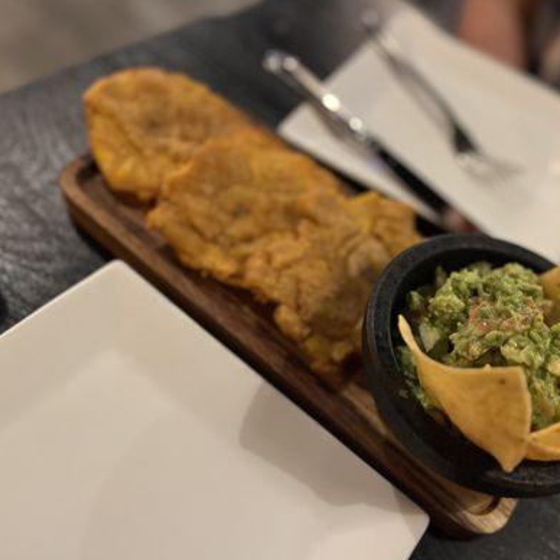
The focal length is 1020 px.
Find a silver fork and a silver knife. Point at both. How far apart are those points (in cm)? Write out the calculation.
Silver fork: at (436, 107), depth ≈ 70.5 cm
Silver knife: at (355, 130), depth ≈ 64.3 cm
Gap in the image plane ≈ 6.1 cm
Depth gap = 70.5 - 64.3 = 6.2 cm
Distance = sqrt(gap in the image plane^2 + depth gap^2) = sqrt(6.1^2 + 6.2^2) = 8.7 cm
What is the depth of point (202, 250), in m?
0.52
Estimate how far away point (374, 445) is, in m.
0.49
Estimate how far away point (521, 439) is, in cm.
41.5
